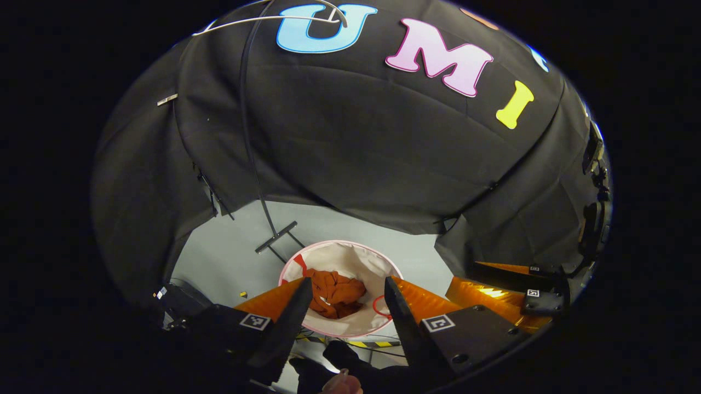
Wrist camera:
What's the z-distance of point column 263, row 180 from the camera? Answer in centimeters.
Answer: about 93.0cm
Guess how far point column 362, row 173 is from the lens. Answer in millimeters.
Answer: about 784mm
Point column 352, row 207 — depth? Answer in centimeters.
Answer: about 101.6cm
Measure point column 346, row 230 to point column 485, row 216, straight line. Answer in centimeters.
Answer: about 87.8cm
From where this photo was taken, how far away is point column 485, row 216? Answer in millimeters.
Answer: about 788mm
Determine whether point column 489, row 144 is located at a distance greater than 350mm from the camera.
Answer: yep
